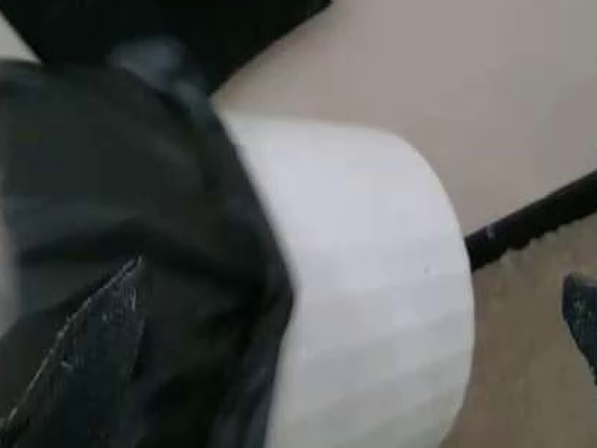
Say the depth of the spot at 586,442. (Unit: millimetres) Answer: 543 mm.
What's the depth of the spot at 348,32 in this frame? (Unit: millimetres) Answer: 581 mm.
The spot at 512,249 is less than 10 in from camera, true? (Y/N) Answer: N.
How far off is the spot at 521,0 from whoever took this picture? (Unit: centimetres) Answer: 55.1 cm.
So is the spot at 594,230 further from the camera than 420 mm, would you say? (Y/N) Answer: Y.
